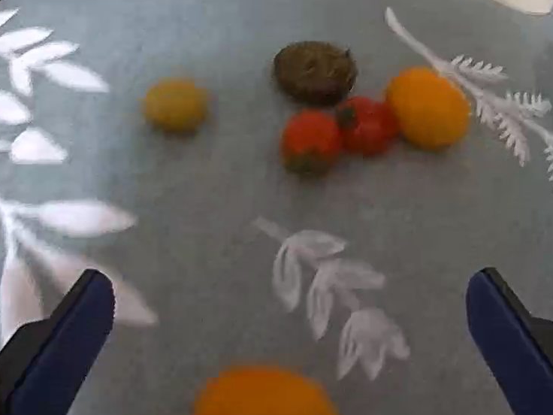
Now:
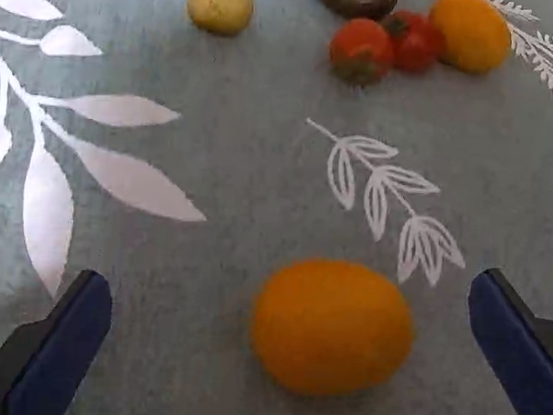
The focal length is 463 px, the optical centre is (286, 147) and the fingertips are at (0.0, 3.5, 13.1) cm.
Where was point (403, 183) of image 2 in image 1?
[350, 277]
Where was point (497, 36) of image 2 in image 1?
[454, 112]
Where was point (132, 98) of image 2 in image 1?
[94, 203]
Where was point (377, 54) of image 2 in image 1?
[324, 149]
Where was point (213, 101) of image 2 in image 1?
[168, 203]
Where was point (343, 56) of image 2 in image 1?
[292, 153]
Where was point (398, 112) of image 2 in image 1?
[351, 201]
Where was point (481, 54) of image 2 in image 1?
[438, 132]
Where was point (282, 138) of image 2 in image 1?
[232, 240]
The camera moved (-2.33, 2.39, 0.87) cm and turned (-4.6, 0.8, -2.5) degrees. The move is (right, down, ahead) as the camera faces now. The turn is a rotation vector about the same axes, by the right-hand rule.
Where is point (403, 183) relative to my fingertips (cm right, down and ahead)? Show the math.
In image 1: (350, 277)
Lens distortion: small
Without the rotation = (350, 277) rotated by (4.6, -0.8, 2.5) degrees = (337, 240)
Shift in x = 337 − 403 = -66 px
Pixels from centre = 337 − 286 = 51 px
Depth = (focal length × move right − pixels from centre × move ahead) / shift = (463 × (-2.33) − 51 × 0.87) / (-66) = (-1078.79 − 44.37) / (-66) = -1123.16 / (-66) = 17.0 cm
Right of the camera = (x − centre x) × depth / focal length = (403 − 286) × 17.0 / 463 = 4.3 cm
Down from the camera = (y − centre y) × depth / focal length = (183 − 147) × 17.0 / 463 = 1.3 cm
Offset = (right, down, depth) − fingertips = (4.3, 1.3, 17.0) − (0.0, 3.5, 13.1) = (4.3, -2.2, 3.9) cm
Between the fingers? no
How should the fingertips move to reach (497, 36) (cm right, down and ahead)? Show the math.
In image 1: (454, 112)
Lens distortion: too large to triangulate
Depth ≈ 20.5 cm
Right of the camera ≈ 10.3 cm
Down from the camera ≈ -5.4 cm
Offset = (right, down, depth) − fingertips = (10.3, -5.4, 20.5) − (0.0, 3.5, 13.1) = (10.3, -8.9, 7.4) cm
Between the fingers? no
